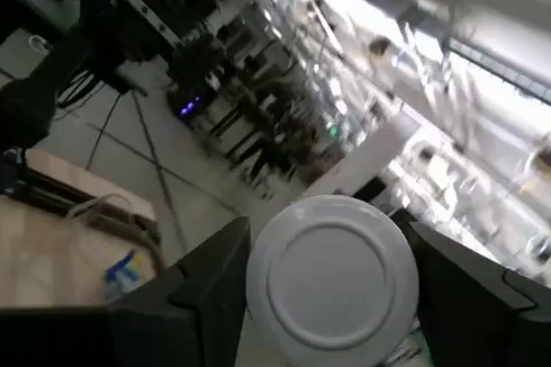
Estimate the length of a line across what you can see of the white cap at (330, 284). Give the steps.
Real size ~ 4.2 cm
Edge pixels: (247, 284), (417, 284)
Size in the image = 417 - 247 = 170 px
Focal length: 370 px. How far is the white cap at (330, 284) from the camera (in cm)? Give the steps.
Depth = focal length * real size / size in the image = 370 * 4.2 / 170 = 9.1 cm
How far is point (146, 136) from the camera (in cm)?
384.3
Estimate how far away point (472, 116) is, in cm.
400.2
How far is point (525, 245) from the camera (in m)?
4.012
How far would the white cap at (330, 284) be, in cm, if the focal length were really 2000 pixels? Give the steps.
Depth = focal length * real size / size in the image = 2000 * 4.2 / 170 = 49.4 cm
